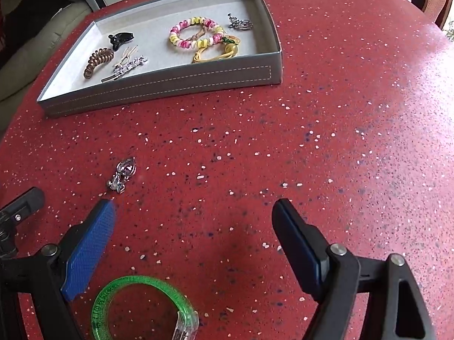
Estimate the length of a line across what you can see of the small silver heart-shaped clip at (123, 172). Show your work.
Physical span ≈ 3.4 cm
Edge pixels: (112, 191), (133, 157)
Span in pixels = √((133 − 112)² + (191 − 157)²) = 40 px
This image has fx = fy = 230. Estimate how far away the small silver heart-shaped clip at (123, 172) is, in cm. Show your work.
Depth = focal length × physical span / span in pixels = 230 × 3.4 / 40 = 19.6 cm
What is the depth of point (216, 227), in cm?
14.8
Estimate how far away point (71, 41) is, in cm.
45.1
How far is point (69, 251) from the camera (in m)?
0.072
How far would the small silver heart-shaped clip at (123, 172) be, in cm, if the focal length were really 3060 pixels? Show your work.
Depth = focal length × physical span / span in pixels = 3060 × 3.4 / 40 = 260.1 cm
